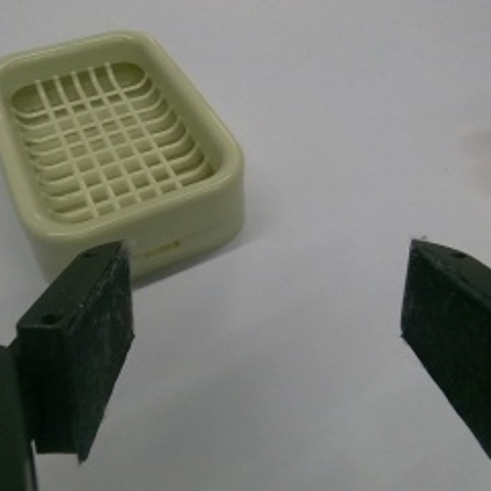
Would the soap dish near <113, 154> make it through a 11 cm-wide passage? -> Yes
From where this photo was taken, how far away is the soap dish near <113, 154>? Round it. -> 19 cm
